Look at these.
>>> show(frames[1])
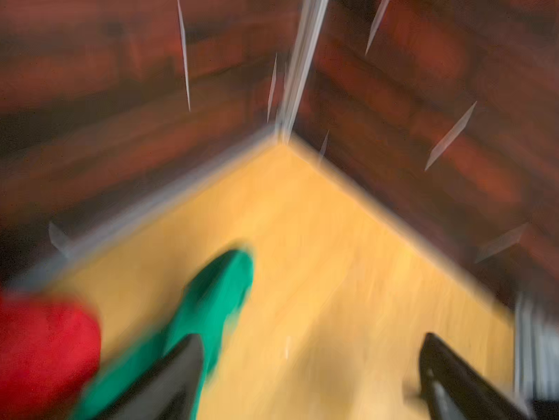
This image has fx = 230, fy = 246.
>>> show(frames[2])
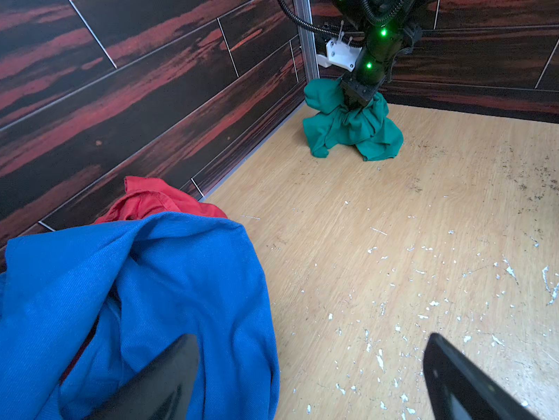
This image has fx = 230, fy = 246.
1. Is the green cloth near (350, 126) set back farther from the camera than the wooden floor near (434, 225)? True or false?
true
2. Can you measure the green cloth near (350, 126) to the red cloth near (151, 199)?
The real-world distance between the green cloth near (350, 126) and the red cloth near (151, 199) is approximately 39.3 cm.
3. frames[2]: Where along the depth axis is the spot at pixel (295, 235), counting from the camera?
The estimated depth of the spot at pixel (295, 235) from the camera is 42.9 cm.
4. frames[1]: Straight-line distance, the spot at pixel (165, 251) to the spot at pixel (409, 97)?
The distance from the spot at pixel (165, 251) to the spot at pixel (409, 97) is 48.8 cm.
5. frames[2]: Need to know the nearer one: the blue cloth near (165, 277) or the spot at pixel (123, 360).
In the depth comparison of the blue cloth near (165, 277) and the spot at pixel (123, 360), the closer one is the spot at pixel (123, 360).
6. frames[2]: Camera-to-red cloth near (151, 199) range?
The red cloth near (151, 199) sits 36.5 cm from the camera.
